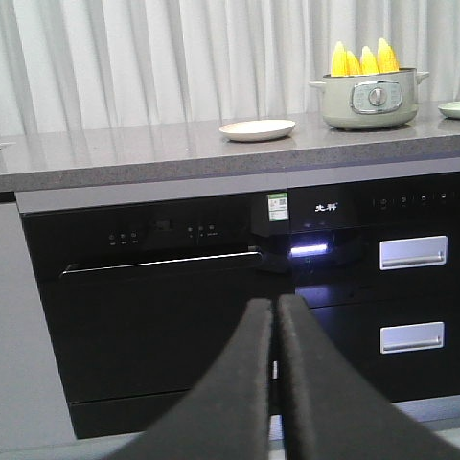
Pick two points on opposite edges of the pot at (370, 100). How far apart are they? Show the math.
Physical size ≈ 12.1 cm
Edge pixels: (368, 75), (373, 127)
Size in the image = √((373 - 368)² + (127 - 75)²) = 52 px
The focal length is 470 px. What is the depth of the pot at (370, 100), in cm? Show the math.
Depth = focal length × physical size / size in the image = 470 × 12.1 / 52 = 109.4 cm
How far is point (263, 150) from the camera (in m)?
1.04
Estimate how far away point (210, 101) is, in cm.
160.3
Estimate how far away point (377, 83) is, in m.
1.10
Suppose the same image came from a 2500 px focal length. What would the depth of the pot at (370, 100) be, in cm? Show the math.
Depth = focal length × physical size / size in the image = 2500 × 12.1 / 52 = 581.7 cm
